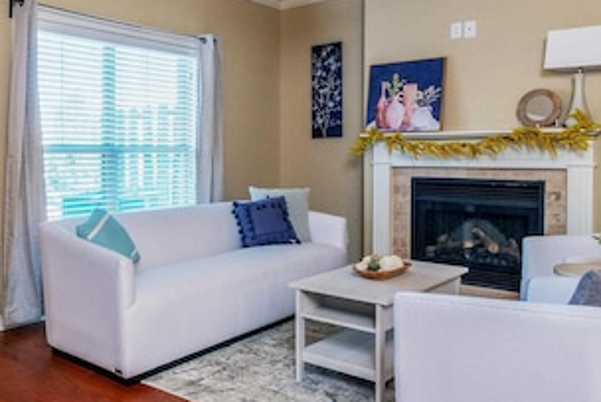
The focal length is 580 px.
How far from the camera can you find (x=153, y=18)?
4.55m

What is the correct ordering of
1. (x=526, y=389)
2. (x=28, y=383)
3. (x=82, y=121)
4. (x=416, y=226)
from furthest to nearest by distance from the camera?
(x=416, y=226)
(x=82, y=121)
(x=28, y=383)
(x=526, y=389)

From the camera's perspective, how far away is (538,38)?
459 cm

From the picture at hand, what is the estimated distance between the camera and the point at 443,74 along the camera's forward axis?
16.0ft

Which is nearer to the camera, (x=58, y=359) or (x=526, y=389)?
(x=526, y=389)

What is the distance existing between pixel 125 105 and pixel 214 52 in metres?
1.04

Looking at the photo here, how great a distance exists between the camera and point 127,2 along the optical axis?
169 inches

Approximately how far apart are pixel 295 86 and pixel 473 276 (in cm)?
246

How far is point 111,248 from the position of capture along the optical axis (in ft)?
9.93

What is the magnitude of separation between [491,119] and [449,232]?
37.7 inches

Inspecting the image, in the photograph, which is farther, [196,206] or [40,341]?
[196,206]

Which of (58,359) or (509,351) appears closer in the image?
(509,351)

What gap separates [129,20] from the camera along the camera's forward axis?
170 inches

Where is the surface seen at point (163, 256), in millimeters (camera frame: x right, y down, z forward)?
(-908, 361, 3687)

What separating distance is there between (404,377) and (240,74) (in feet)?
13.0

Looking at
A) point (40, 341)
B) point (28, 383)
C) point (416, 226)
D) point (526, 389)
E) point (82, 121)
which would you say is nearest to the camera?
point (526, 389)

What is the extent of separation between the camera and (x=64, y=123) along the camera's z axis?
12.8ft

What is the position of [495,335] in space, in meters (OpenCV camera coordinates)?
(0.55, 0.40, 1.94)

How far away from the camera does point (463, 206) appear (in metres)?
4.99

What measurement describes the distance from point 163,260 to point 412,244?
225 cm

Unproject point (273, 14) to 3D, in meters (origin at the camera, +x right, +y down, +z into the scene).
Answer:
(-0.31, -1.95, 5.98)

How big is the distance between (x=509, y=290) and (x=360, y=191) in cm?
147

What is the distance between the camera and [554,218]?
4.60 meters
